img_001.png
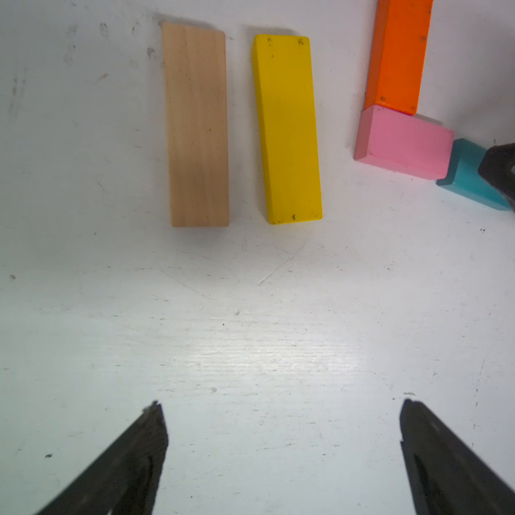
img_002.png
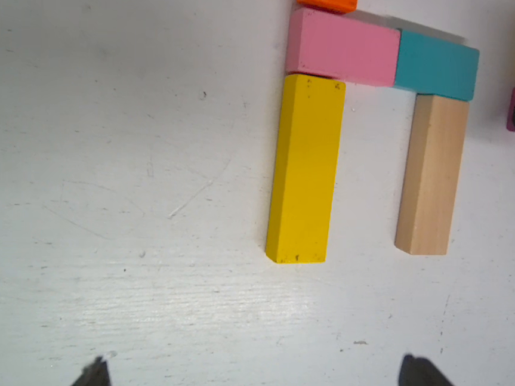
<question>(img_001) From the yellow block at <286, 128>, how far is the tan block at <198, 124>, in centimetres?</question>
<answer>4.5</answer>
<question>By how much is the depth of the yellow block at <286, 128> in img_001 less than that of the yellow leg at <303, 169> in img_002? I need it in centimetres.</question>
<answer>4.7</answer>
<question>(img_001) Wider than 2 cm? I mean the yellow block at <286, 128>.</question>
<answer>yep</answer>
